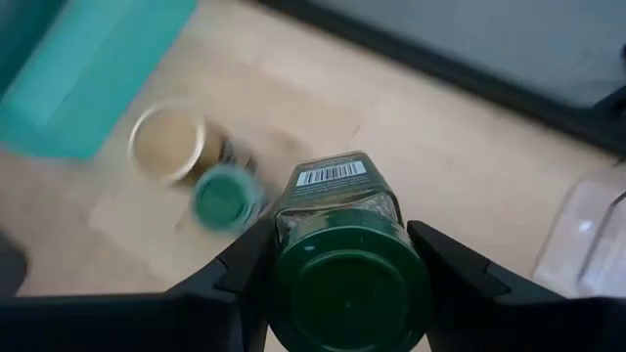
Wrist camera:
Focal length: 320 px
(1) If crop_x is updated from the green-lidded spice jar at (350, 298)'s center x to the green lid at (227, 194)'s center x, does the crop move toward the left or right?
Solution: left
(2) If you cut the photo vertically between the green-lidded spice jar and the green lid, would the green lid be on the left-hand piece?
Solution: yes
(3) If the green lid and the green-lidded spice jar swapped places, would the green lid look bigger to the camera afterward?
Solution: yes
